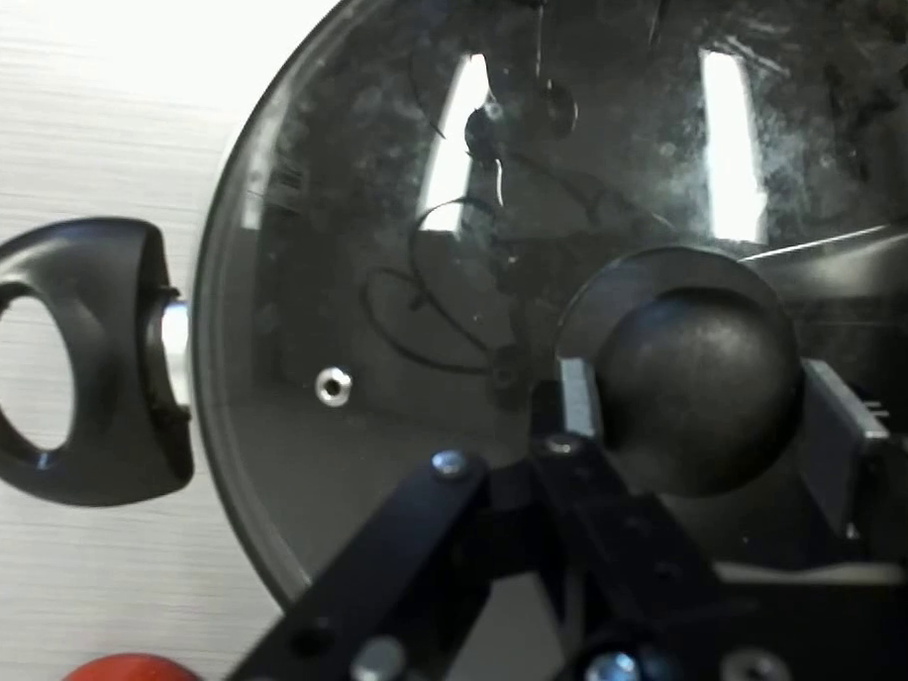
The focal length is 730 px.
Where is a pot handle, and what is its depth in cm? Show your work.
Location: (122, 275)
Edge pixels: (45, 227), (74, 505)
Size in pixels = sqrt((74 - 45)^2 + (505 - 227)^2) = 280 px
True size: about 7.8 cm
Distance = focal length * true size / size in pixels = 730 * 7.8 / 280 = 20.3 cm
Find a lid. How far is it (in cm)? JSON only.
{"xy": [388, 306], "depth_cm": 20.2}
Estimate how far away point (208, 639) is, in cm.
33.2
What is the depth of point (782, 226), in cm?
20.5
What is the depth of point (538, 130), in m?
0.197
